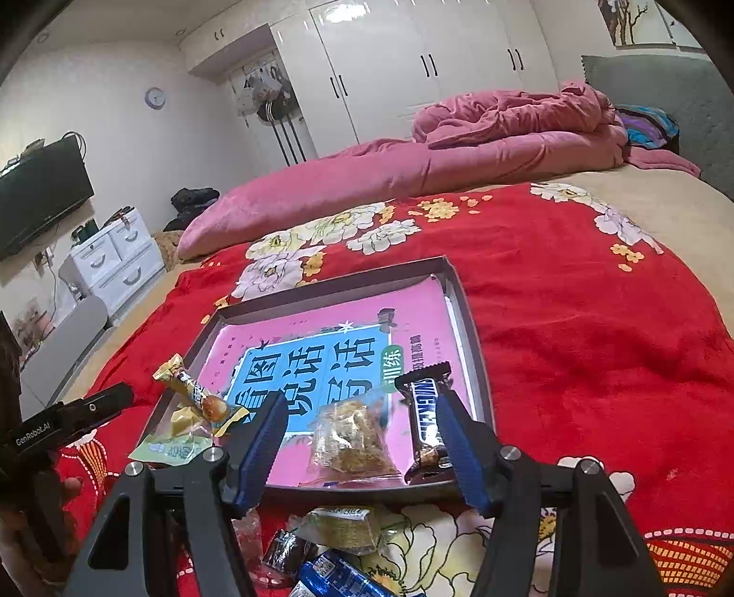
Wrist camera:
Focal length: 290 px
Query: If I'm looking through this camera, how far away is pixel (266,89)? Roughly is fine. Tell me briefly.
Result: Measured from the camera, pixel (266,89) is 248cm away.
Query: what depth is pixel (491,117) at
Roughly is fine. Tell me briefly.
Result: The estimated depth of pixel (491,117) from the camera is 57cm.
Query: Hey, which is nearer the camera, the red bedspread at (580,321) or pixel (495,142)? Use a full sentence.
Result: Of the red bedspread at (580,321) and pixel (495,142), the one in front from the camera's view is the red bedspread at (580,321).
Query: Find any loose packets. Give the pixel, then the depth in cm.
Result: (341,526), 11cm
